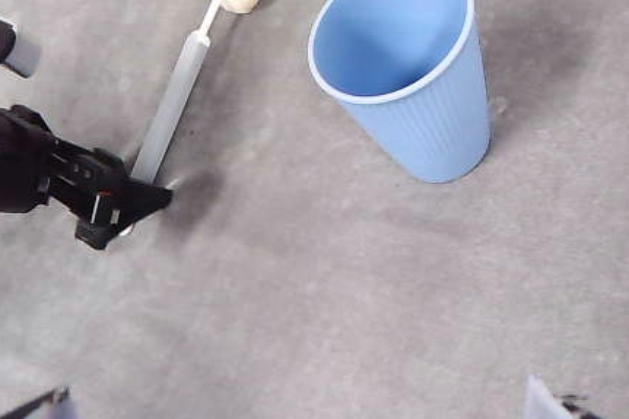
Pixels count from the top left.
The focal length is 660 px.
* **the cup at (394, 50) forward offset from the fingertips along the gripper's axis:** 11.0 inches
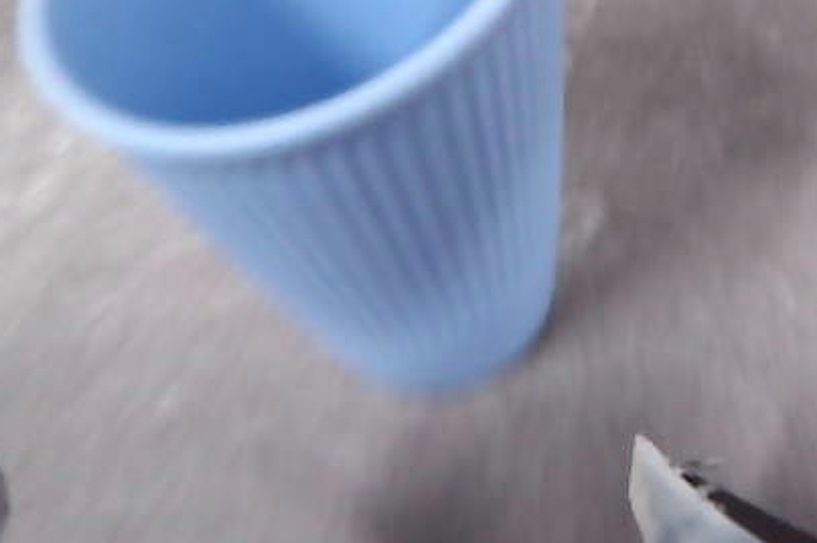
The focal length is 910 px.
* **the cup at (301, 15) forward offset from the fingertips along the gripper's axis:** 3.0 inches
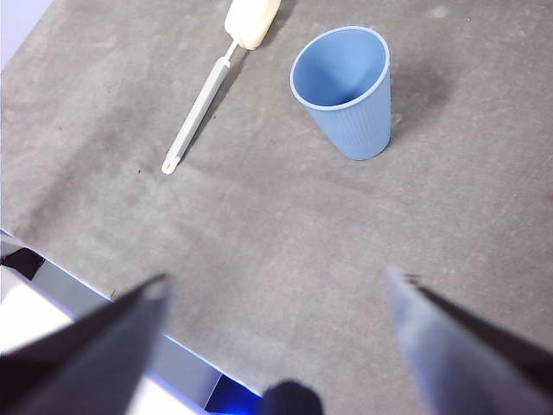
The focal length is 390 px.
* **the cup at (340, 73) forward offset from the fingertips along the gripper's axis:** 10.8 inches
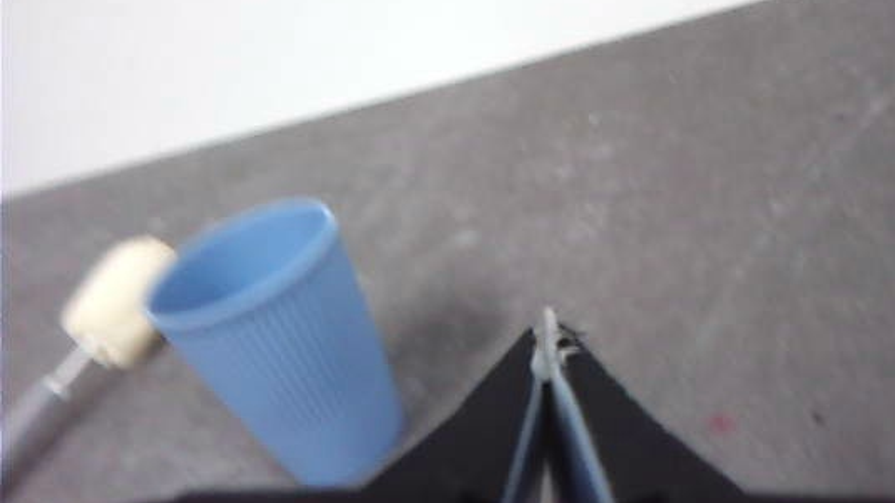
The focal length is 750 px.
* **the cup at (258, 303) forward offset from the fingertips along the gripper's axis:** 5.1 inches
